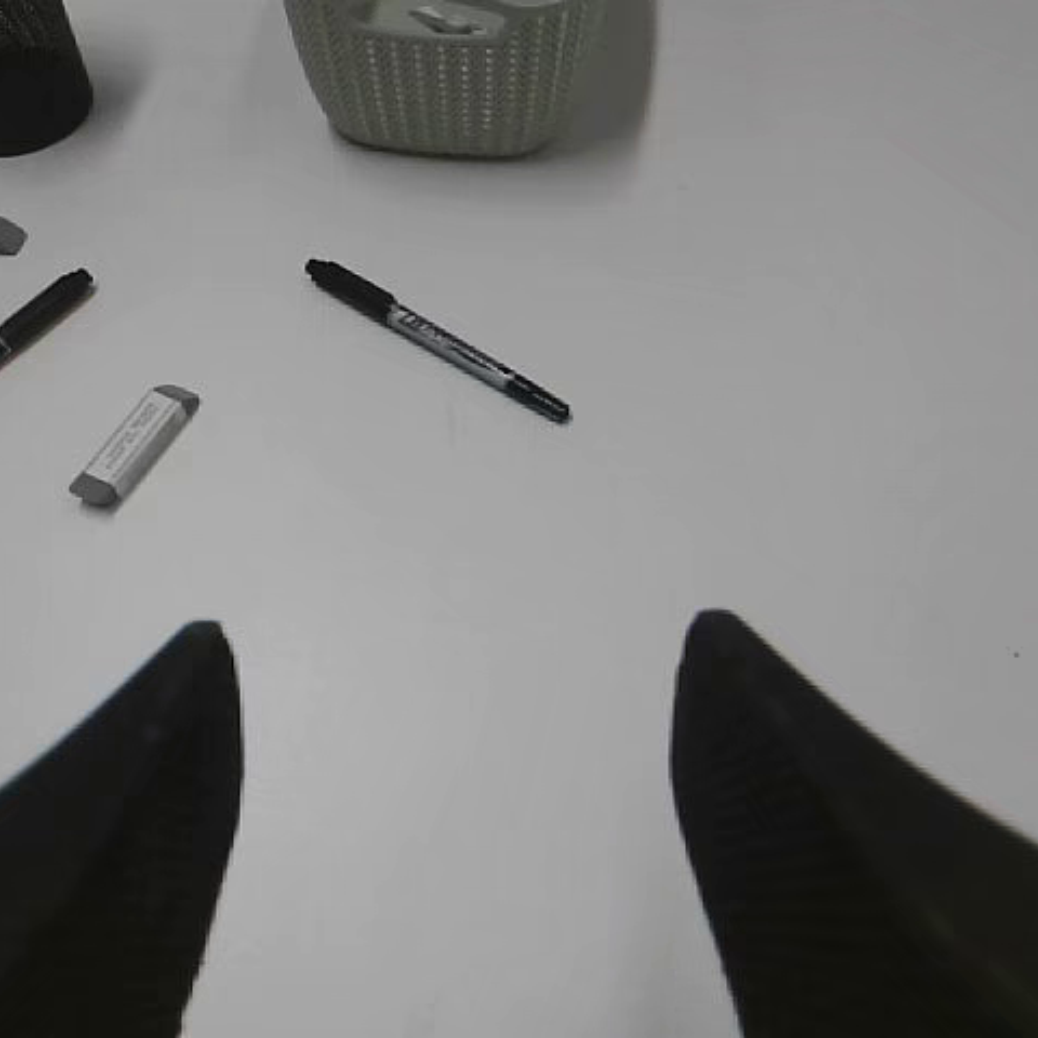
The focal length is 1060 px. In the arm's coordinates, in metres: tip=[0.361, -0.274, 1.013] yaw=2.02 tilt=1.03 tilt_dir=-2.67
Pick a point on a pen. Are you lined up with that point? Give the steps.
Pen: pixel (342, 282)
Spot straight below the gripper: (492, 1016)
Error right in the image: about -0.056 m
Error up in the image: about 0.288 m
Image right, in the arm's axes = (cos(yaw), sin(yaw)) = (cos(2.02), sin(2.02)) = (-0.434, 0.901)
Image up, in the arm's axes = (-sin(yaw), cos(yaw)) = (-0.901, -0.434)
Move = error right * image right + error up * image up = -0.056 * (-0.434, 0.901) + 0.288 * (-0.901, -0.434) = (-0.235, -0.175) m
Goal = tip + move = (0.361, -0.274) + (-0.235, -0.175) = (0.126, -0.449) m
Length of the move = sqrt((-0.235)^2 + (-0.175)^2) = 0.293 m
Lined up (within 0.02 m)? 0.293 >= 0.02, so no
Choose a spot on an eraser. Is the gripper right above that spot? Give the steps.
Eraser: pixel (163, 411)
Spot straight below the gripper: (492, 1016)
Error right in the image: about -0.123 m
Error up in the image: about 0.217 m
Image right, in the arm's axes = (cos(yaw), sin(yaw)) = (cos(2.02), sin(2.02)) = (-0.434, 0.901)
Image up, in the arm's axes = (-sin(yaw), cos(yaw)) = (-0.901, -0.434)
Move = error right * image right + error up * image up = -0.123 * (-0.434, 0.901) + 0.217 * (-0.901, -0.434) = (-0.142, -0.205) m
Goal = tip + move = (0.361, -0.274) + (-0.142, -0.205) = (0.219, -0.479) m
Length of the move = sqrt((-0.142)^2 + (-0.205)^2) = 0.249 m
Lined up (within 0.02 m)? 0.249 >= 0.02, so no
